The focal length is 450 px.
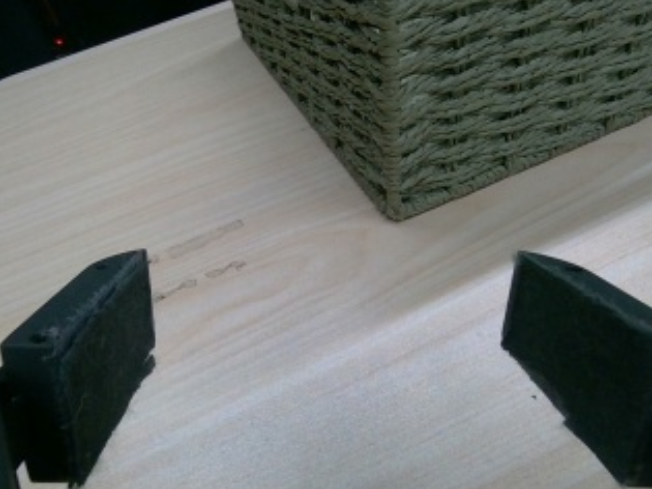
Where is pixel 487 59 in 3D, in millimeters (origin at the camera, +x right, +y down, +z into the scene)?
(61, -70, 175)

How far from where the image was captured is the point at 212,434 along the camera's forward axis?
15.5 centimetres

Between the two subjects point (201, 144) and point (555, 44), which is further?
point (201, 144)

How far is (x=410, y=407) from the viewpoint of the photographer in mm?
154

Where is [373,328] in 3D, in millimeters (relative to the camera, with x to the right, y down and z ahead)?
(18, 33, 176)

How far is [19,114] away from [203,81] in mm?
159

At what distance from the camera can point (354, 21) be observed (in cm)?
17.0

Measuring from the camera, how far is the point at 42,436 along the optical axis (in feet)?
0.211

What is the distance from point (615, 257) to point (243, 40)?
1.031ft

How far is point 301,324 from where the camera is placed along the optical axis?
0.182 metres

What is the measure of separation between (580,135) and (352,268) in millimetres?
127

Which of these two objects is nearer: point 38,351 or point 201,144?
point 38,351

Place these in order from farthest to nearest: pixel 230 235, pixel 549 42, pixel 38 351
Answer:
pixel 230 235 → pixel 549 42 → pixel 38 351

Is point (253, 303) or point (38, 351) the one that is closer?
point (38, 351)

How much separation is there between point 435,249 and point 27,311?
193mm

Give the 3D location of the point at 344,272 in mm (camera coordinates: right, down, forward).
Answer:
(8, 12, 196)

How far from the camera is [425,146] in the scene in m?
0.188

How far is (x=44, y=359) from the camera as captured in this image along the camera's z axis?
6.1cm

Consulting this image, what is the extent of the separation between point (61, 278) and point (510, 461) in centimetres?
21.0

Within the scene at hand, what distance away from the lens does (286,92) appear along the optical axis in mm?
301

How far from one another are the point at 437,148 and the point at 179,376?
0.140 metres

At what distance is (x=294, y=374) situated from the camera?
0.548 ft

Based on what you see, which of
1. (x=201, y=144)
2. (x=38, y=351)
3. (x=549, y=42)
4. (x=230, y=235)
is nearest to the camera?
(x=38, y=351)
